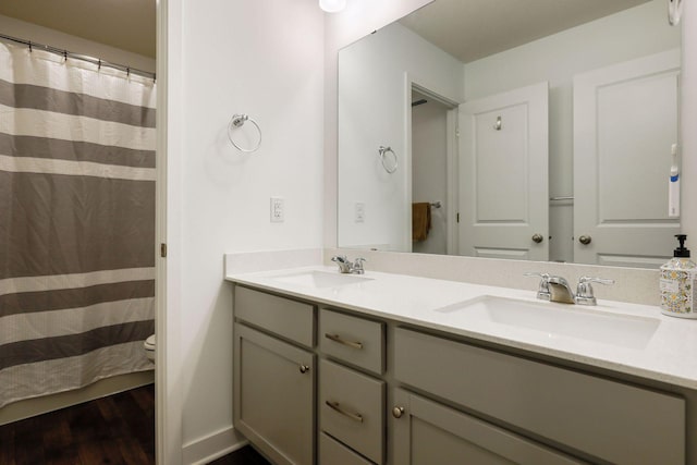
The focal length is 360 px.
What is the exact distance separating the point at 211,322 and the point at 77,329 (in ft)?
3.44

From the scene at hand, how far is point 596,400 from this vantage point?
0.62 m

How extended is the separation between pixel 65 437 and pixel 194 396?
0.80 metres

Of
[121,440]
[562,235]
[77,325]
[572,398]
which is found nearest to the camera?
[572,398]

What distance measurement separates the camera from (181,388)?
1.45 m

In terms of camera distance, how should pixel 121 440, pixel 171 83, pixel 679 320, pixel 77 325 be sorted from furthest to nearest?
pixel 77 325, pixel 121 440, pixel 171 83, pixel 679 320

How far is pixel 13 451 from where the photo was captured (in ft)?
5.25

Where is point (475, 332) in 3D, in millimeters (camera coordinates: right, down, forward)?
(267, 211, 757)

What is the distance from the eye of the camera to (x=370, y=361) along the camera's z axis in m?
0.99

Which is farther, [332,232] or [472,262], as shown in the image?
[332,232]

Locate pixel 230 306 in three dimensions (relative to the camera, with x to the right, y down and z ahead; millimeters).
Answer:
(-526, 330, 1601)

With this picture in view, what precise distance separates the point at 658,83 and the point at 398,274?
1.08 m

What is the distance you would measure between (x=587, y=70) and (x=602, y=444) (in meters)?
1.06

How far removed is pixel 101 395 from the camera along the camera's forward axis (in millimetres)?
2119

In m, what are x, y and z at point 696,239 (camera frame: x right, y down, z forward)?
(0.87, 0.02, 0.90)

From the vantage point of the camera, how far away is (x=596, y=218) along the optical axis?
3.66ft

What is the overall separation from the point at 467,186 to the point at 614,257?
0.55 m

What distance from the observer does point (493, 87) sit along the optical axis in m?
1.34

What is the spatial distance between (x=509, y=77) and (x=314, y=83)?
1.02 m

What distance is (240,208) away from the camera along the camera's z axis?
1.62 m

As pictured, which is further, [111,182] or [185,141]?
[111,182]

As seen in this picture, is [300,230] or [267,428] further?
[300,230]

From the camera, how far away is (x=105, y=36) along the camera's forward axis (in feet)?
7.64
